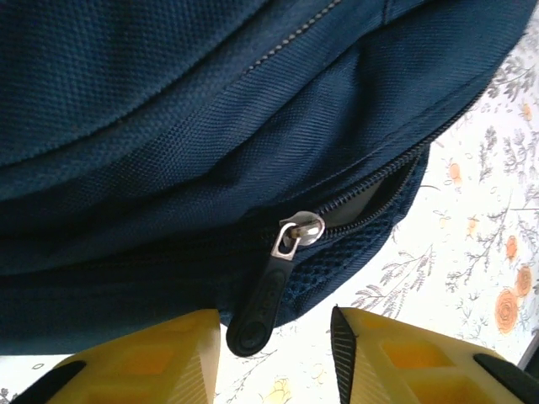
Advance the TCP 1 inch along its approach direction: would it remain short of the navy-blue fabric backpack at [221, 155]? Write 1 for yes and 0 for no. 0
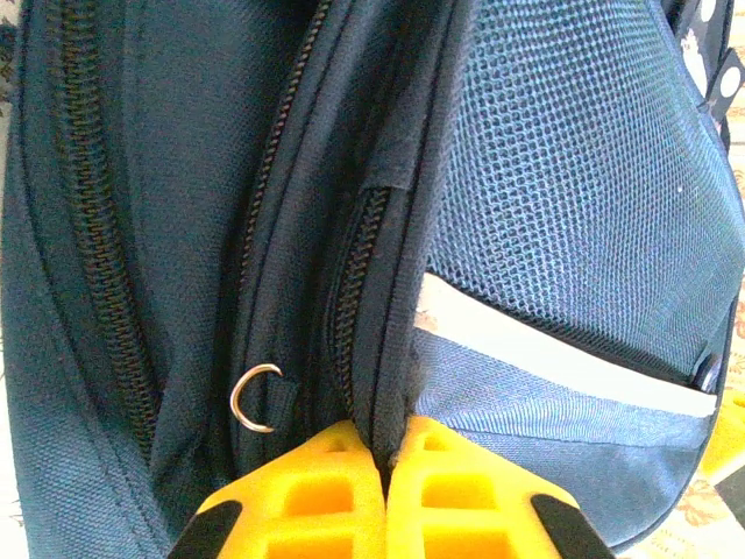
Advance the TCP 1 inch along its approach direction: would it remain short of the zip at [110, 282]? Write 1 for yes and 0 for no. 0
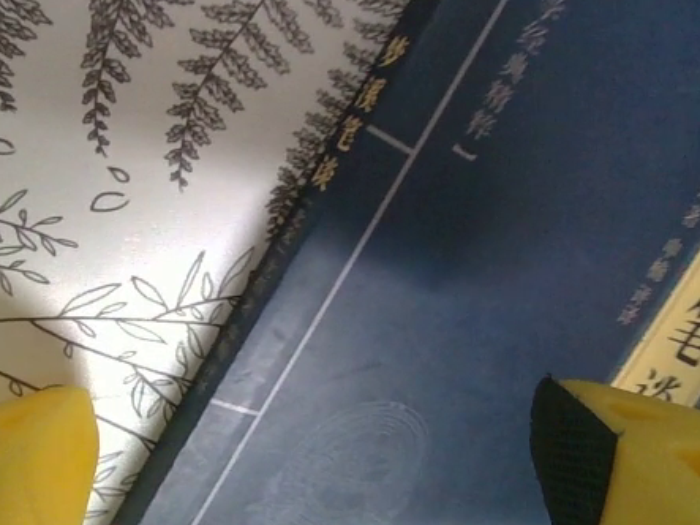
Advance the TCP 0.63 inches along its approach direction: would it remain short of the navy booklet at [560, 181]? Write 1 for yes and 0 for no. 1
